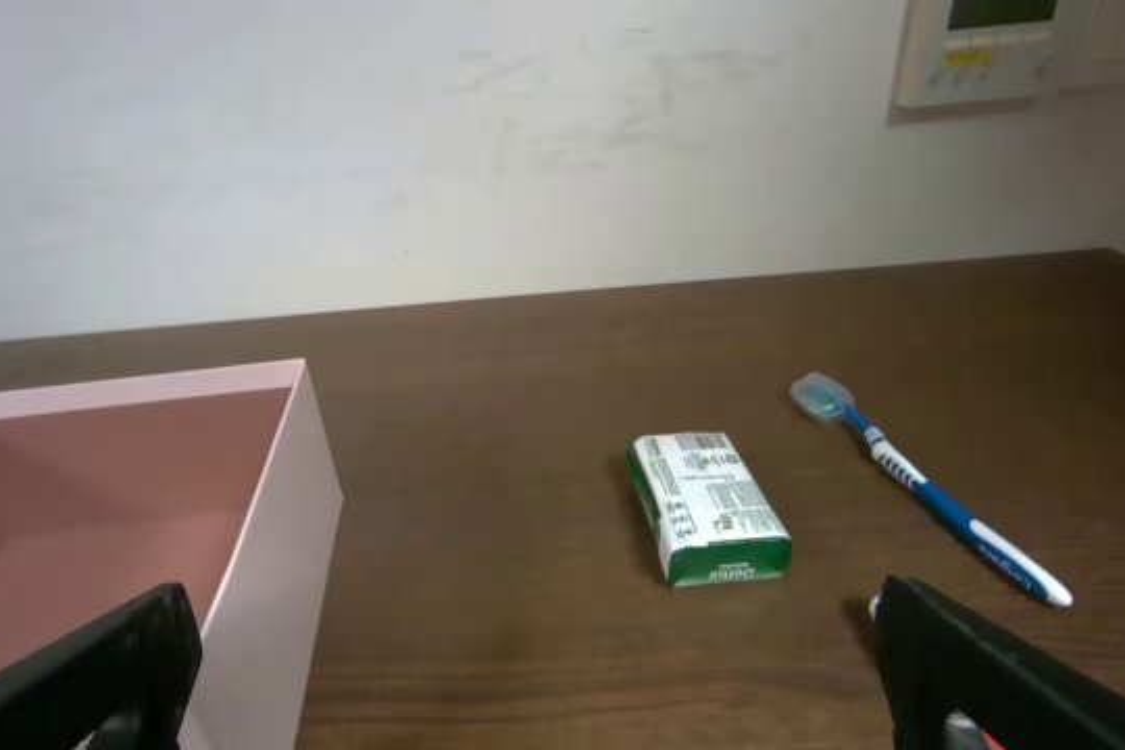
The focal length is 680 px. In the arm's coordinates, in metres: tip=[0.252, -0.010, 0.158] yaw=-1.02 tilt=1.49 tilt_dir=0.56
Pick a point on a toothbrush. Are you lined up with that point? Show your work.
Toothbrush: pixel (819, 394)
Where the gripper would land, going straight down: below the picture
Gap right in the picture ≈ 0.176 m
Gap up in the picture ≈ 0.299 m
Picture right, in the arm's axes = (cos(yaw), sin(yaw)) = (cos(-1.02), sin(-1.02)) = (0.523, -0.852)
Picture up, in the arm's axes = (-sin(yaw), cos(yaw)) = (0.852, 0.523)
Move = gap right × picture right + gap up × picture up = 0.176 × (0.523, -0.852) + 0.299 × (0.852, 0.523) = (0.347, 0.006) m
New position = tip + move = (0.252, -0.010) + (0.347, 0.006) = (0.599, -0.004) m
Distance to move = √(0.347² + 0.006²) = 0.347 m
Lined up (within 0.02 m)? 0.347 ≥ 0.02, so no
